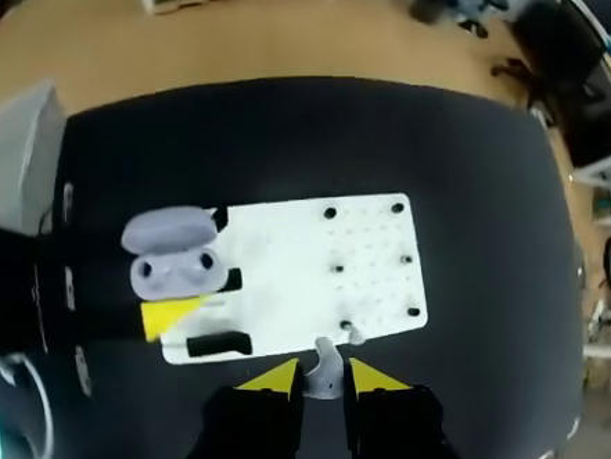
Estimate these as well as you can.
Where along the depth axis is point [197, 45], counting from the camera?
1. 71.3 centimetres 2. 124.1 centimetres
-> 2
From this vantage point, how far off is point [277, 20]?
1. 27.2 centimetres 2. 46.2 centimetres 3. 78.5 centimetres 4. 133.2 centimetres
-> 4
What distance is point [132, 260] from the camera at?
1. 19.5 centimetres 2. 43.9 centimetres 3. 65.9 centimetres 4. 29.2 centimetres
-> 4
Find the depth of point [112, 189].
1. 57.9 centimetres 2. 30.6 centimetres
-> 2
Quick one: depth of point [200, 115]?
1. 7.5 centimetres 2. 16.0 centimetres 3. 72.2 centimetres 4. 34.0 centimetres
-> 4
